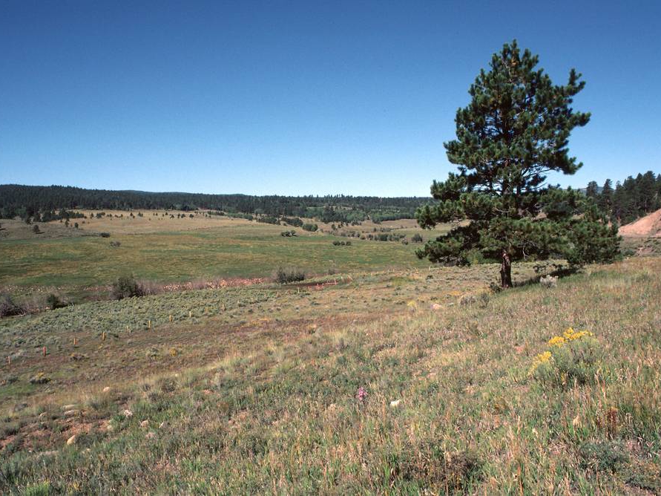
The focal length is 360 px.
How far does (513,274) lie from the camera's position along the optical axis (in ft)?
122

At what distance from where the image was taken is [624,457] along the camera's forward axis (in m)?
3.17

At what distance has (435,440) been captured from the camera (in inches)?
161

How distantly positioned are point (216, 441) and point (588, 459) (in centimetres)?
538

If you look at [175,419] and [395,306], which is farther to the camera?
[395,306]

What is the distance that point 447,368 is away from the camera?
7474 mm

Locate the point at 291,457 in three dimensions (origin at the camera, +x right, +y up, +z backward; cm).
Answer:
(-51, -269, -461)

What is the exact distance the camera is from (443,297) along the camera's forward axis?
27471 millimetres

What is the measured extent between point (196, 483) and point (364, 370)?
17.3ft

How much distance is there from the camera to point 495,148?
16545mm

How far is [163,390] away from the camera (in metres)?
11.3

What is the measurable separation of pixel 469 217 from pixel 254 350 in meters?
12.0

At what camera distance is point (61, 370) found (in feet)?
59.0

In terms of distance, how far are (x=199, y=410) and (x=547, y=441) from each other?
7.55 m

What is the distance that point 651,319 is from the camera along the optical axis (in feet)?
23.8

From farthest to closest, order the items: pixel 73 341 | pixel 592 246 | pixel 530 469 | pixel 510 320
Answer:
pixel 73 341 → pixel 592 246 → pixel 510 320 → pixel 530 469

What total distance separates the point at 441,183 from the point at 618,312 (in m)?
11.0

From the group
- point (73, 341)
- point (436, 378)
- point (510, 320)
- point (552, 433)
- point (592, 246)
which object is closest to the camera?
point (552, 433)

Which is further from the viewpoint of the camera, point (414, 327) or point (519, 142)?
point (519, 142)

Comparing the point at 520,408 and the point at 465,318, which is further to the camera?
the point at 465,318

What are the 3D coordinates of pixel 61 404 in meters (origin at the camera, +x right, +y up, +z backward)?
(-8.88, -5.17, -11.55)

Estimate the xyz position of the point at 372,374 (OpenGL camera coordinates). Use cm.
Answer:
(98, -298, -855)

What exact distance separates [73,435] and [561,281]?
1861cm
